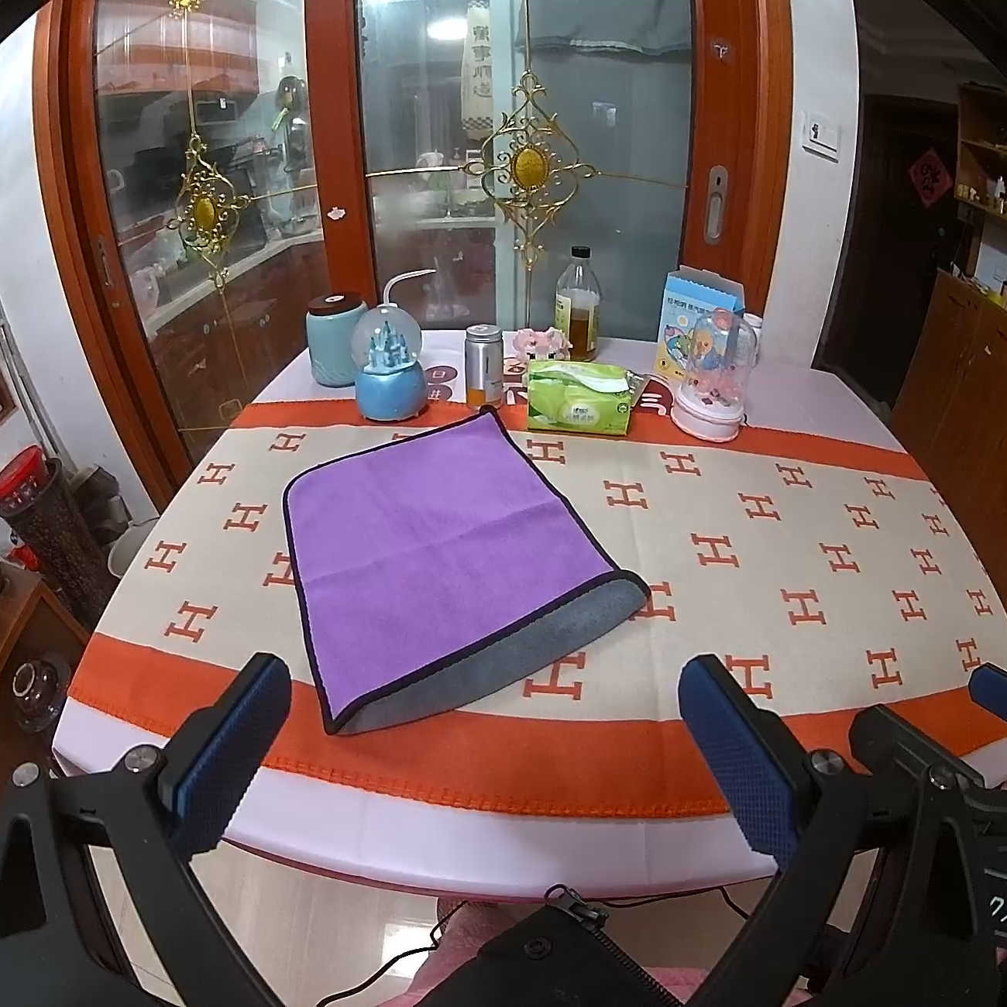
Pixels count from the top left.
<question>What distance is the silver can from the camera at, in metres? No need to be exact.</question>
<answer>approximately 0.60 meters</answer>
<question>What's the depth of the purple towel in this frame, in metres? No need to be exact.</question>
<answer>approximately 0.41 meters</answer>
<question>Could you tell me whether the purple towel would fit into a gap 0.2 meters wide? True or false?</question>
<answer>false</answer>
